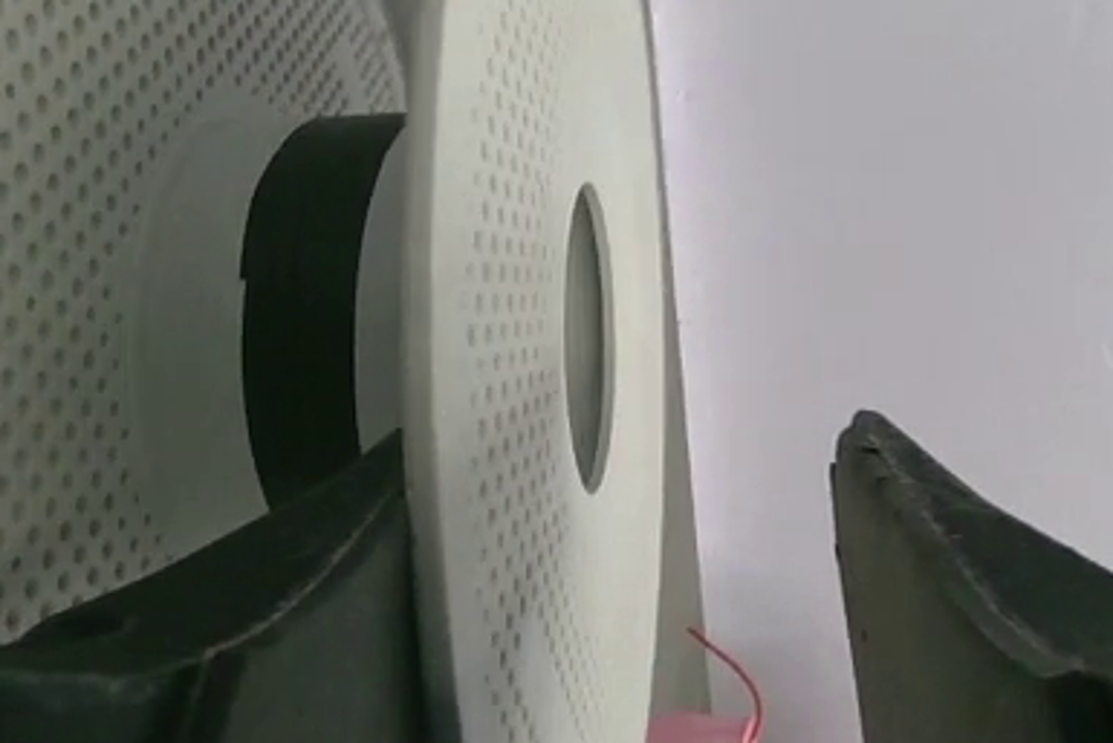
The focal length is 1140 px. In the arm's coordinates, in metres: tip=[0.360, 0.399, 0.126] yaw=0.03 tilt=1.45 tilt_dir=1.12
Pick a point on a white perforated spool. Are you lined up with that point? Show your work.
White perforated spool: pixel (536, 85)
Going straight down, the gripper lands at: (542, 426)
Error right in the picture ≈ -0.012 m
Error up in the picture ≈ 0.043 m
Picture right, in the arm's axes = (cos(yaw), sin(yaw)) = (cos(0.03), sin(0.03)) = (1.000, 0.030)
Picture up, in the arm's axes = (-sin(yaw), cos(yaw)) = (-0.030, 1.000)
Move = error right × picture right + error up × picture up = -0.012 × (1.000, 0.030) + 0.043 × (-0.030, 1.000) = (-0.013, 0.043) m
New position = tip + move = (0.360, 0.399) + (-0.013, 0.043) = (0.347, 0.442) m
Length of the move = √((-0.013)² + 0.043²) = 0.045 m
Lined up (within 0.02 m)? 0.045 ≥ 0.02, so no
